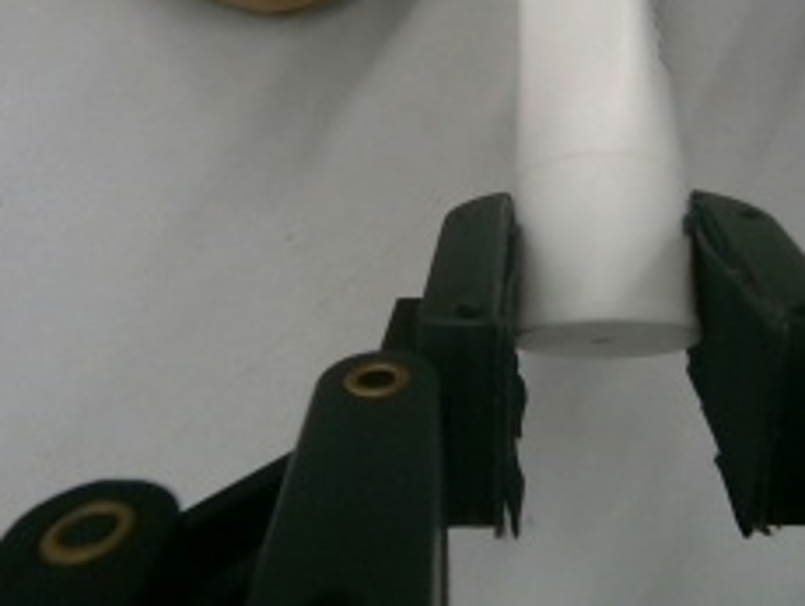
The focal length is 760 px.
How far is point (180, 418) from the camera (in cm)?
14.7
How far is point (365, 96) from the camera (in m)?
0.170
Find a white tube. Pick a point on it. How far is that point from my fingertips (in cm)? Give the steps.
Where the fingertips would meet: at (590, 257), depth ≈ 11.2 cm
White tube: at (600, 183), depth ≈ 8.2 cm
Forward = object depth - fingertip depth = 8.2 - 11.2 = -3.0 cm
Right of the fingertips ≈ -0.2 cm
Down from the fingertips ≈ -1.0 cm
Straight-line distance = √(forward² + right² + down²) = √((-3.0)² + (-0.2)² + (-1.0)²) = 3.2 cm
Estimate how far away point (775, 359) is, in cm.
6.7
